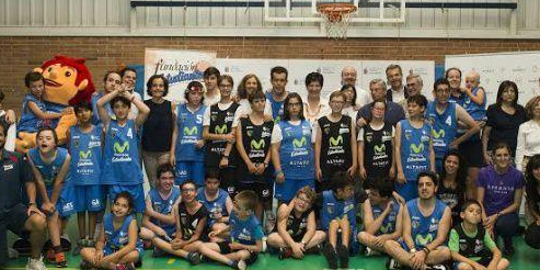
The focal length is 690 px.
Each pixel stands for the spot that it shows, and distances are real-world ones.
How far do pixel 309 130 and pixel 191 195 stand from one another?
145 centimetres

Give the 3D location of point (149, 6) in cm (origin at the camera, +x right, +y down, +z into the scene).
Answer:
(-195, -209, 1124)

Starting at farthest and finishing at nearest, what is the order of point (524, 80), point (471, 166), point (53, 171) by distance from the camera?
point (524, 80) → point (471, 166) → point (53, 171)

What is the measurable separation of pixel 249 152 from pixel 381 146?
1367 mm

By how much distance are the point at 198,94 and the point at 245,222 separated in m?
1.59

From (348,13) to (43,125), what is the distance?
4554mm

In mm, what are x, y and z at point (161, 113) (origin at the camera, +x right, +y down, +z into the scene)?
(-1138, -224, 7286)

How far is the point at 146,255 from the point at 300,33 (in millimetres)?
5421

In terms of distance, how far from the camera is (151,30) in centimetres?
1113

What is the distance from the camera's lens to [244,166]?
7.16 m

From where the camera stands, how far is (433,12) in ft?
37.1

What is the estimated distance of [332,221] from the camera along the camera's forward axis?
21.8 feet

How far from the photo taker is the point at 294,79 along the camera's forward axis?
36.0ft

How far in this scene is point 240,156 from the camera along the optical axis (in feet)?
23.6

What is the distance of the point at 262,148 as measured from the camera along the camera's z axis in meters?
7.13

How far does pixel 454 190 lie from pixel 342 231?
3.89 feet

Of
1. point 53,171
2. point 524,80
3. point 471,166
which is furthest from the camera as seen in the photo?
point 524,80

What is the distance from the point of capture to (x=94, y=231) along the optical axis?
7.03 metres

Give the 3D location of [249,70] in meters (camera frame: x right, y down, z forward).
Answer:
(-0.33, -1.01, 10.95)

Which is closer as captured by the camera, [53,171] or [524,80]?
[53,171]

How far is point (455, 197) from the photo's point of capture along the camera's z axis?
269 inches

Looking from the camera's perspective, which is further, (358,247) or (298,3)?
(298,3)
